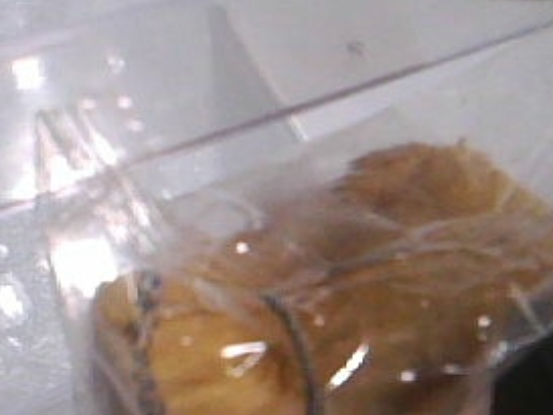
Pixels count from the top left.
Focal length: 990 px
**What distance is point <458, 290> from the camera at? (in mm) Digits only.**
107

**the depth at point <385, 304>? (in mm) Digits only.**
105

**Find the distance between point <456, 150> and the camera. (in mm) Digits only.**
150

